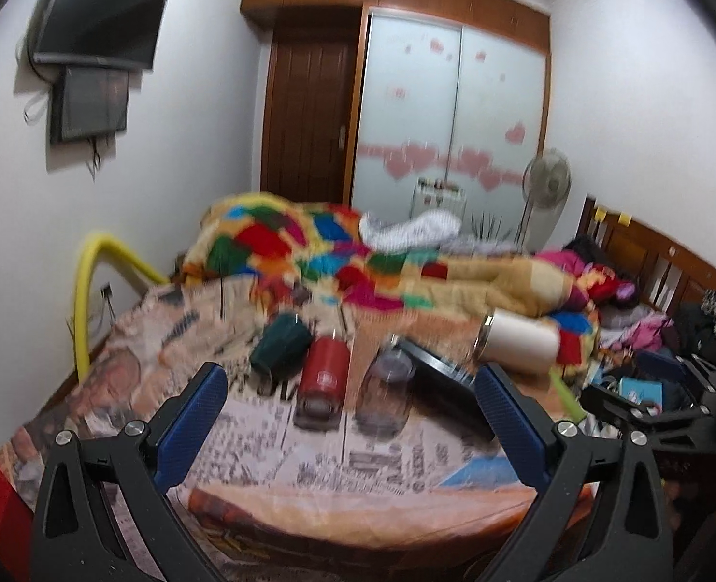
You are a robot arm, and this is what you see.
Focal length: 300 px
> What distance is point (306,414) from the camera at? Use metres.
0.369 m
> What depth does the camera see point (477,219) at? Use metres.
2.258 m
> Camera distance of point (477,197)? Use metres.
2.182 m
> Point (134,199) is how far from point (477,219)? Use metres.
2.395 m
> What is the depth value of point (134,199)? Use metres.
1.139 m
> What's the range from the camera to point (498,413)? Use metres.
0.091 m
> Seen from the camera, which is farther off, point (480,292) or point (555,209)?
point (555,209)
